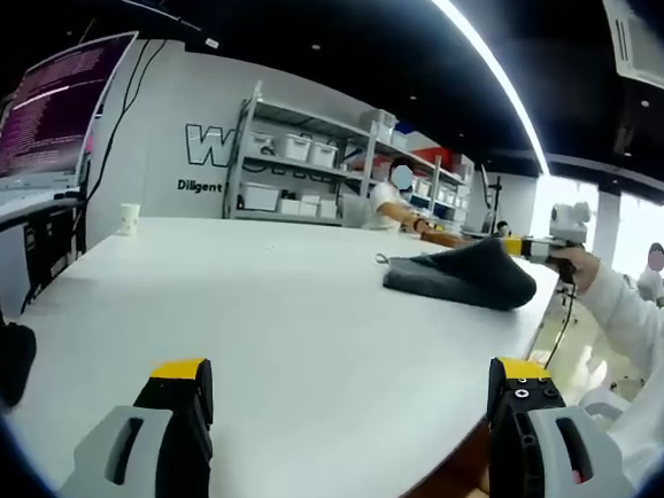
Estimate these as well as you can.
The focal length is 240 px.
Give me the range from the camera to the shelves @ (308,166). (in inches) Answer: about 95.6 inches
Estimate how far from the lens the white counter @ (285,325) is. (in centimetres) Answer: about 26.0 centimetres
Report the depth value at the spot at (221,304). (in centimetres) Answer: about 27.8 centimetres
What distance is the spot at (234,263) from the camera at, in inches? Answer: about 17.8 inches
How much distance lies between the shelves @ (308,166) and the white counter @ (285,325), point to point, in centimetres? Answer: about 237.2 centimetres
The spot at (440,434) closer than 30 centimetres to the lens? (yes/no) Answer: yes
